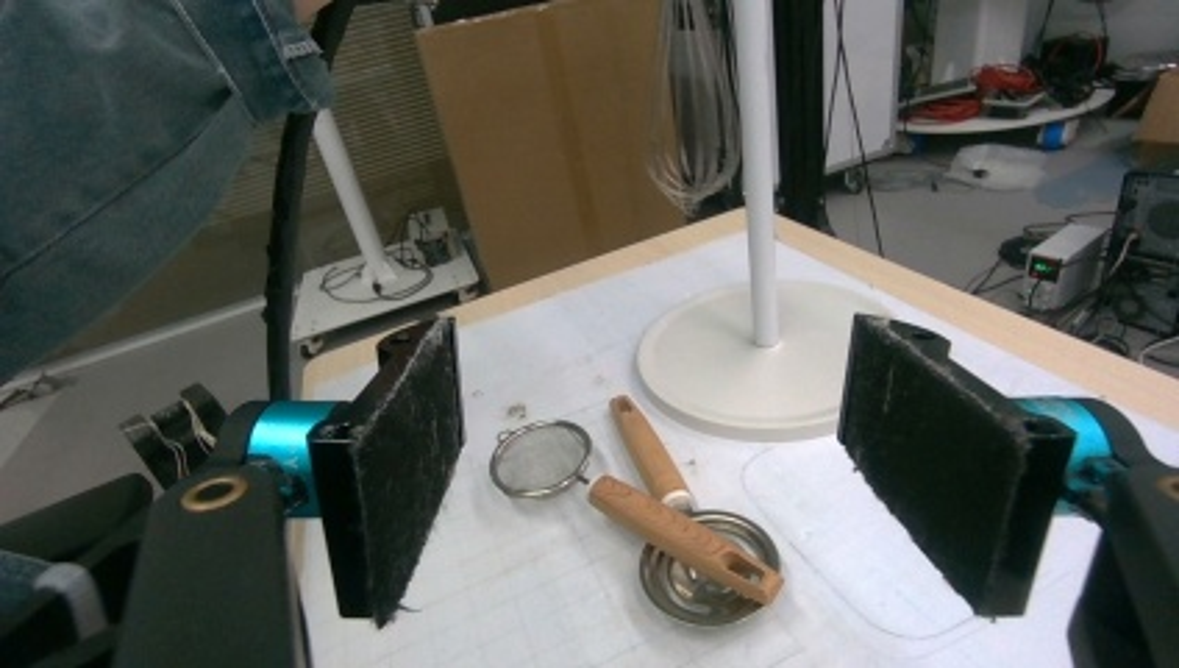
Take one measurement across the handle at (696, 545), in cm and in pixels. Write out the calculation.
Physical span ≈ 11.7 cm
Edges: (590, 487), (777, 591)
Apparent span = √((777 − 590)² + (591 − 487)²) = 214 px
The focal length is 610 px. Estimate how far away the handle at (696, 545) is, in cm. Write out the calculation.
Distance from the camera = focal length × physical span ÷ apparent span = 610 × 11.7 ÷ 214 = 33.4 cm
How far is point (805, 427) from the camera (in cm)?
39.5
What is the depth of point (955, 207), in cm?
215.9
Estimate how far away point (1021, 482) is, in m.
0.065
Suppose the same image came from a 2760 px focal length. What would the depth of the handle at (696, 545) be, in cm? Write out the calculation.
Distance from the camera = focal length × physical span ÷ apparent span = 2760 × 11.7 ÷ 214 = 150.9 cm
